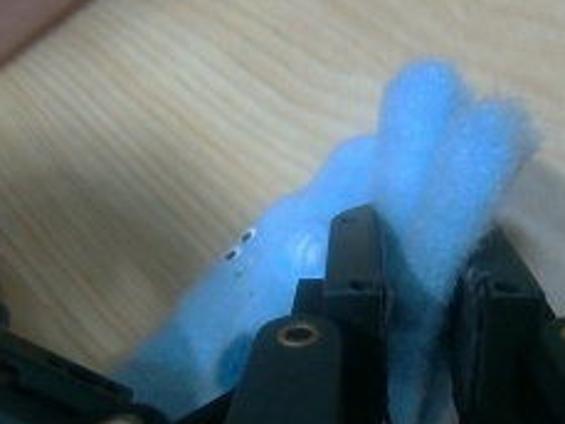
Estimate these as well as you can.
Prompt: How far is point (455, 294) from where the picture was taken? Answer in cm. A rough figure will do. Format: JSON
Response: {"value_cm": 9}

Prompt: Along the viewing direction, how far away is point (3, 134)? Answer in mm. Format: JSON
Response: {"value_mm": 230}

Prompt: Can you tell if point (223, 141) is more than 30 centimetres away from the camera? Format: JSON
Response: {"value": false}

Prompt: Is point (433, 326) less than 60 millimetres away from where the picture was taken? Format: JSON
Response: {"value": false}

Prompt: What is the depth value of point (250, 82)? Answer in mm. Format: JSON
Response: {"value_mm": 197}

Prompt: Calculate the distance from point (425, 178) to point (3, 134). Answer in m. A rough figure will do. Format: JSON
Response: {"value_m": 0.19}

